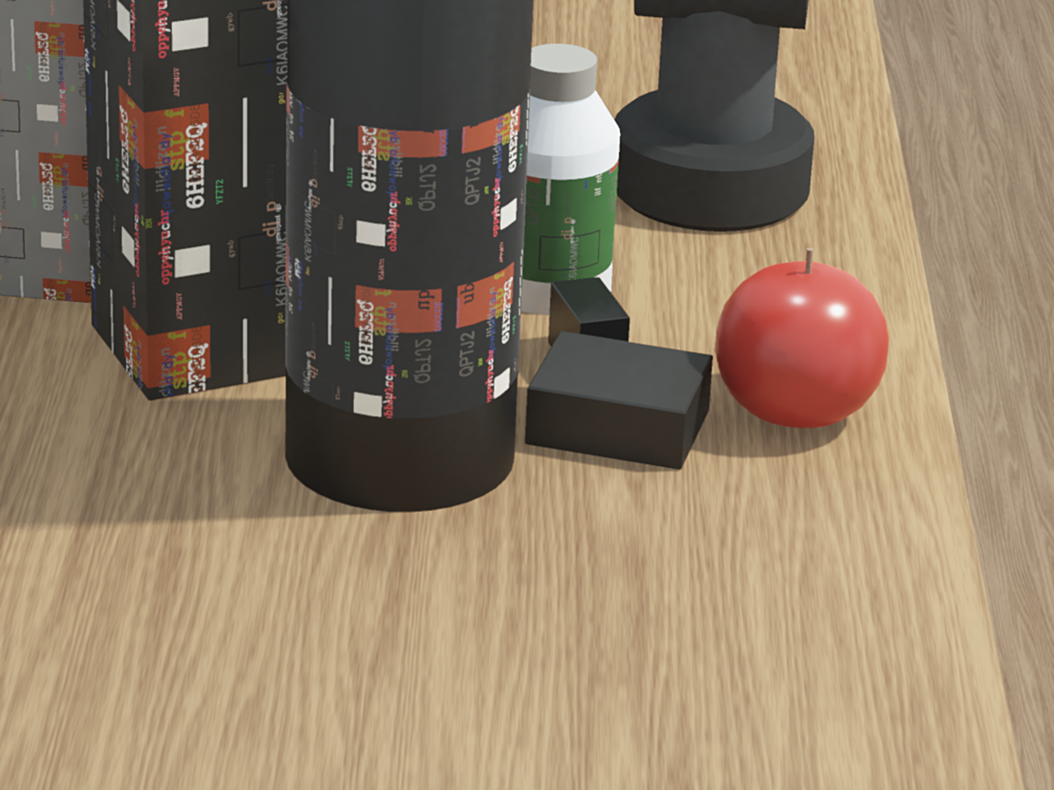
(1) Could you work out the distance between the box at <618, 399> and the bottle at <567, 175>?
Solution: The distance is about 13 centimetres.
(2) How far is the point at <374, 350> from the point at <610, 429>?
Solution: Roughly 11 centimetres.
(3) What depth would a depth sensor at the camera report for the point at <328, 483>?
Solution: 126 centimetres, roughly.
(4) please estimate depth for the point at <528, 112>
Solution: It's roughly 122 centimetres from the lens.
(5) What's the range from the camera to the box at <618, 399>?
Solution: I'd say 129 centimetres.
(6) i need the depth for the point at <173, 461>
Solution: I'd say 129 centimetres.
